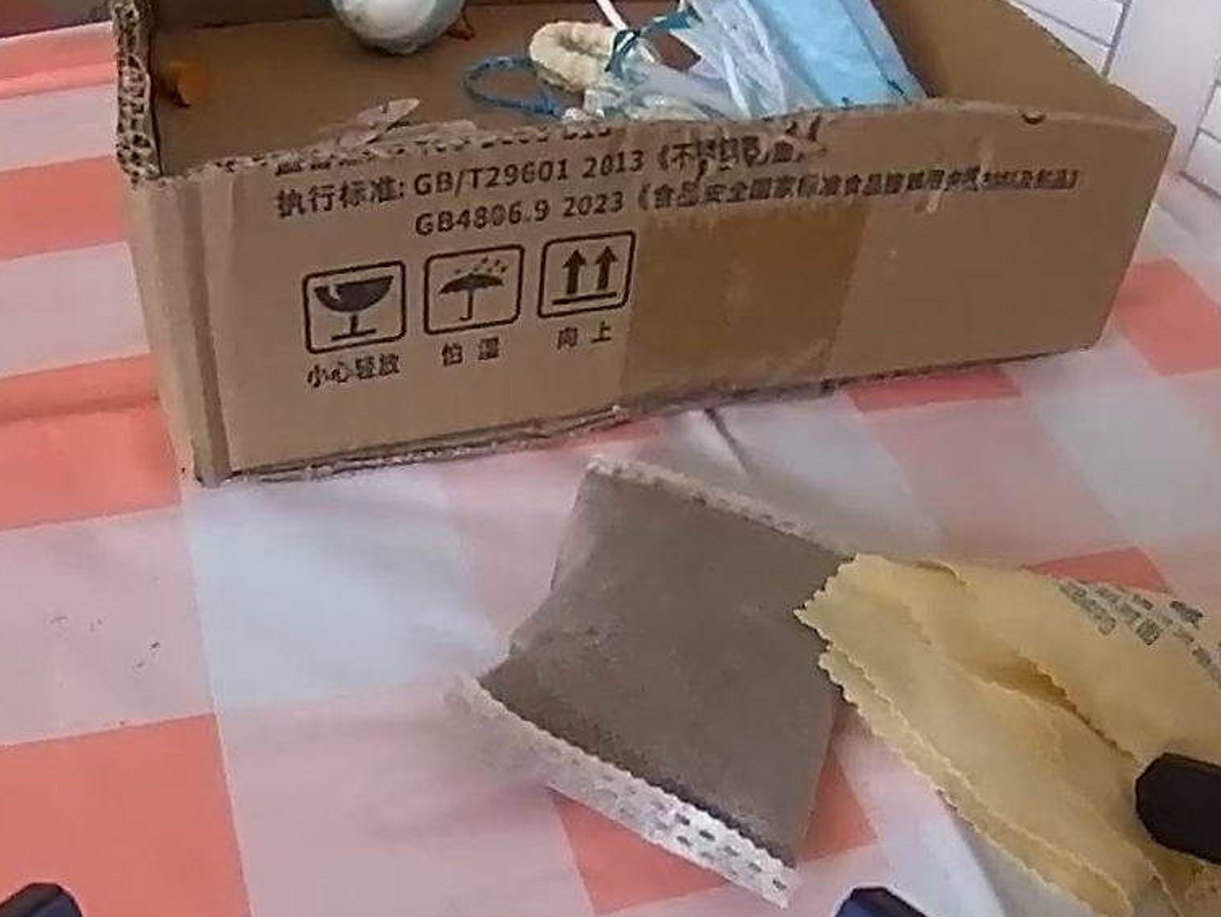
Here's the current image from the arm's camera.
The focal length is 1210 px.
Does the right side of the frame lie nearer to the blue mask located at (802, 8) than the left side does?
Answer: yes
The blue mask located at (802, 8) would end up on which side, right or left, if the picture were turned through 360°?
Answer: right
